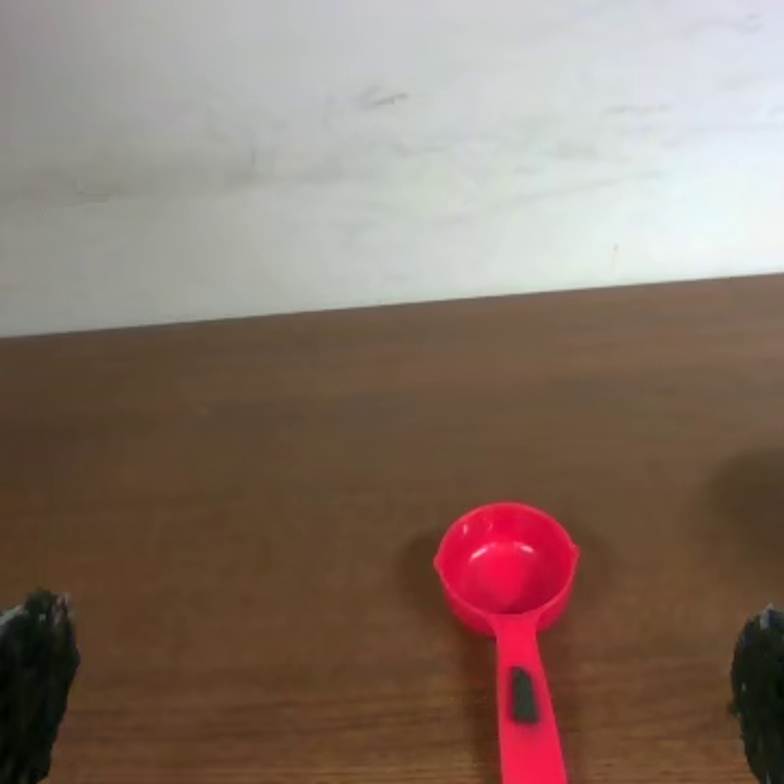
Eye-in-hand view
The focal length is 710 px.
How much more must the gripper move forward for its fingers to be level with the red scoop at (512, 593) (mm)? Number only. 172
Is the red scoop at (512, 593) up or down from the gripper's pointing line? down
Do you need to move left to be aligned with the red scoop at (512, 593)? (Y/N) N
